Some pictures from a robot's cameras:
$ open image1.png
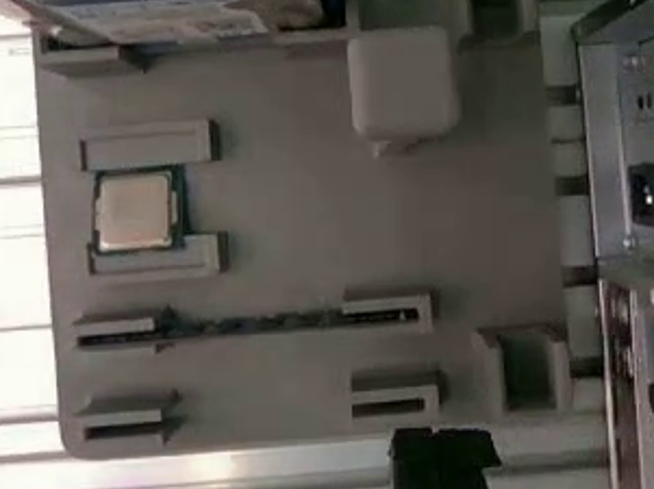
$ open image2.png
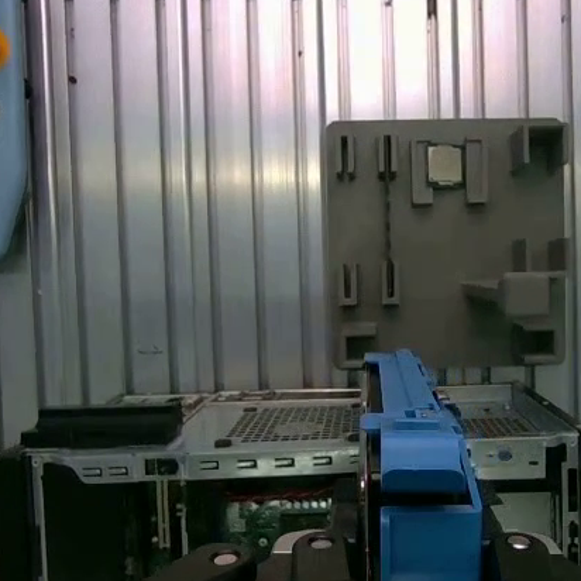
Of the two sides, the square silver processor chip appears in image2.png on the right.
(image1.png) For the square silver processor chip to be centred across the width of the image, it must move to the right.
